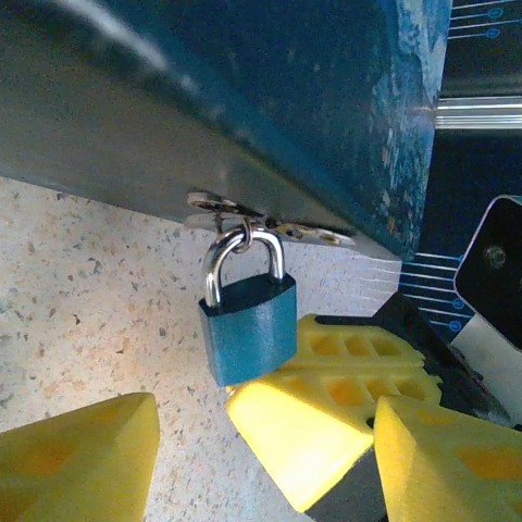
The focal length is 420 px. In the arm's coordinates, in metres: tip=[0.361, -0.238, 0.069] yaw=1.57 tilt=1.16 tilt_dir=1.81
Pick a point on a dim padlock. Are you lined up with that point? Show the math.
Dim padlock: at (249, 318)
Going straight down, the gripper lands at: (77, 362)
Offset right in the picture ≈ 0.010 m
Offset up in the picture ≈ 0.018 m
Picture right, in the arm's axes = (cos(yaw), sin(yaw)) = (cos(1.57), sin(1.57)) = (0.001, 1.000)
Picture up, in the arm's axes = (-sin(yaw), cos(yaw)) = (-1.000, 0.001)
Move = offset right × picture right + offset up × picture up = 0.010 × (0.001, 1.000) + 0.018 × (-1.000, 0.001) = (-0.018, 0.010) m
New position = tip + move = (0.361, -0.238) + (-0.018, 0.010) = (0.343, -0.228) m
Length of the move = √((-0.018)² + 0.010²) = 0.021 m
Lined up (within 0.02 m)? 0.021 ≥ 0.02, so no
